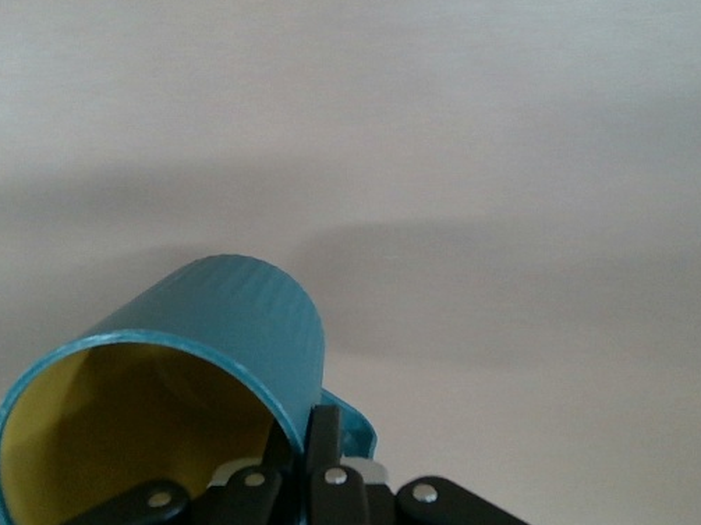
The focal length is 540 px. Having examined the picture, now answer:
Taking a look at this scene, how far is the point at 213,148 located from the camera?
0.926 feet

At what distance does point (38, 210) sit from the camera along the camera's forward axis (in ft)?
0.952

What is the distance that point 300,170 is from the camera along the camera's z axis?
28.6 centimetres

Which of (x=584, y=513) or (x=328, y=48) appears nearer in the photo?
(x=328, y=48)

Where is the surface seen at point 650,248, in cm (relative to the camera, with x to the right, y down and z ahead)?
(16.5, -0.8, 29.7)

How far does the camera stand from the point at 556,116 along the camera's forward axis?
0.276 meters

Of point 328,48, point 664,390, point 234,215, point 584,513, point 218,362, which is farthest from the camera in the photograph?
point 584,513

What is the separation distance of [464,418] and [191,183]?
211mm

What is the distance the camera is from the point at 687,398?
0.325m

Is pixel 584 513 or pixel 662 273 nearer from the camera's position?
pixel 662 273

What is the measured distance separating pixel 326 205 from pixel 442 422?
150mm

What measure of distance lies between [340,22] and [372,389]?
0.205 m

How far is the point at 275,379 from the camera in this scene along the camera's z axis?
0.461ft

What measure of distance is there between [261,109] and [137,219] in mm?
92

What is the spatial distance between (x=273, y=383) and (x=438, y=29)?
0.667 feet

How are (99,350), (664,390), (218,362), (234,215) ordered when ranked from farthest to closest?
(664,390), (234,215), (99,350), (218,362)

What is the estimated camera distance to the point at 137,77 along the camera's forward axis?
27.2 centimetres

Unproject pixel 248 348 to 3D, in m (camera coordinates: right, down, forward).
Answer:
(-0.027, 0.022, 0.141)

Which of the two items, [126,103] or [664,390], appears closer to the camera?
[126,103]

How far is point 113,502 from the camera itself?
0.361ft

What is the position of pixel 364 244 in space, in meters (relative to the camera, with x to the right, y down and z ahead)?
(0.008, -0.010, 0.298)

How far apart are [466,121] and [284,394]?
19.0 cm

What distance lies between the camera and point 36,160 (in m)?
0.282
